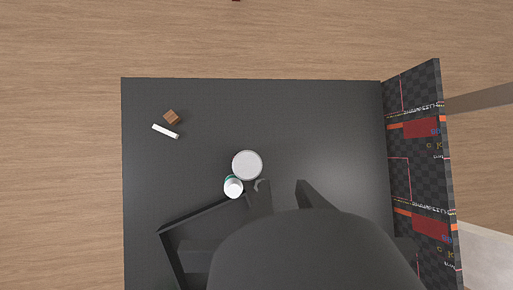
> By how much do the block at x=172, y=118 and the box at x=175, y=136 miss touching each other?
0.6 inches
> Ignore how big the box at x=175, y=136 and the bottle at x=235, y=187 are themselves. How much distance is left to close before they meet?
6.6 inches
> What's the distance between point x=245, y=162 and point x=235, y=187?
2.2 inches
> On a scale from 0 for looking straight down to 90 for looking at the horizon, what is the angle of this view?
9°
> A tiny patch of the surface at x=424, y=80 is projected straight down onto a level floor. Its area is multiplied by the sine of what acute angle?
0°
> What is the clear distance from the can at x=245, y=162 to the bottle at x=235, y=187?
0.2 inches
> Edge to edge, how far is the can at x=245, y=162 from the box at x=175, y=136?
6.1 inches
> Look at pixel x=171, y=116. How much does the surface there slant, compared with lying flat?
1°
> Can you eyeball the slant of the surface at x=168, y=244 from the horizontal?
89°
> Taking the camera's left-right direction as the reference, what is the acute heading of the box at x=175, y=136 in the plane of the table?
25°
